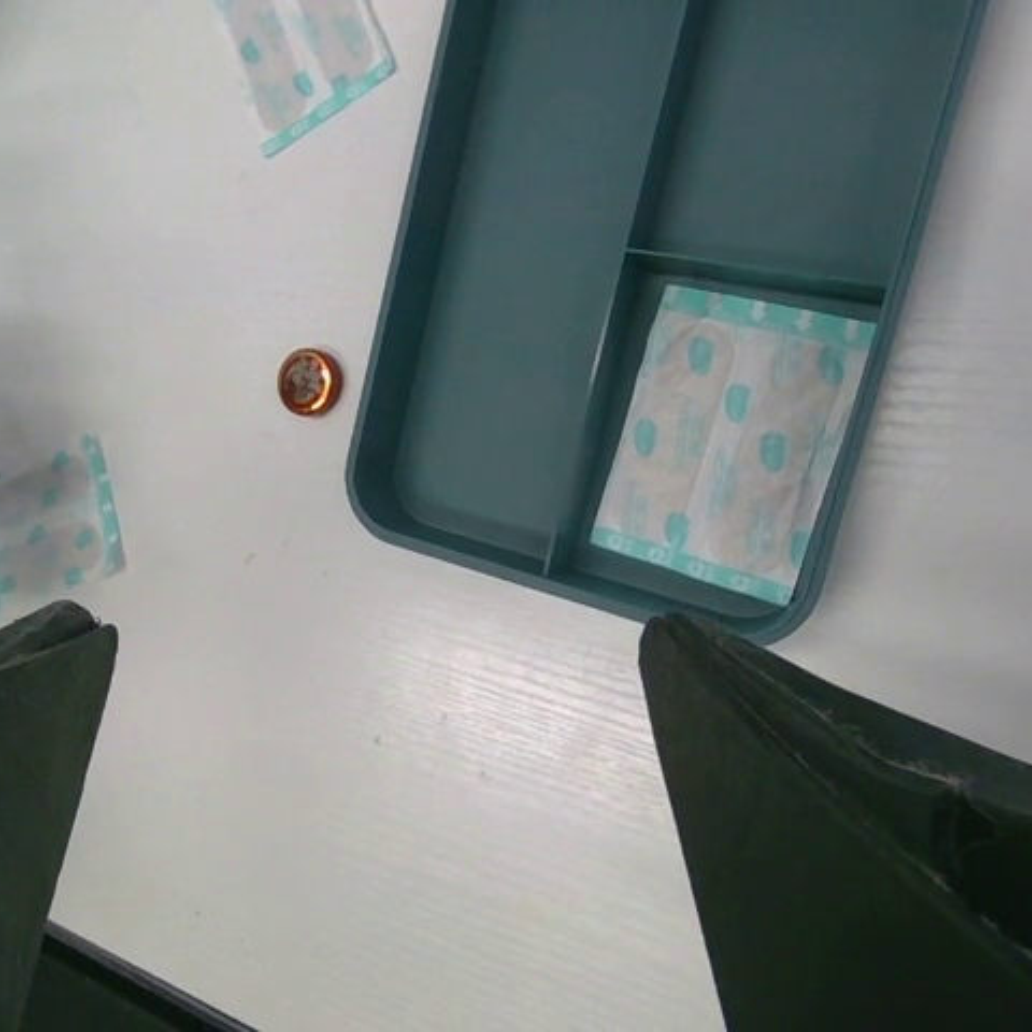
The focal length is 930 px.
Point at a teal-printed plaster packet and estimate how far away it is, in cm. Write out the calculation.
Position in the image: (753, 364)
Edges: (691, 577), (770, 304)
Span in the image = √((770 - 691)² + (577 - 304)²) = 284 px
Actual span ≈ 8.8 cm
Distance from the camera = focal length × actual span / span in the image = 930 × 8.8 / 284 = 28.8 cm
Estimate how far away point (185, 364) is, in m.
0.395
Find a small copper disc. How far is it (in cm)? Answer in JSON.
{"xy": [310, 381], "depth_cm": 35.6}
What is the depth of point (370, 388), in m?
0.322
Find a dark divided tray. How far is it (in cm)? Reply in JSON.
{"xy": [678, 140], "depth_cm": 29.6}
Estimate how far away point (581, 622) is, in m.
0.315
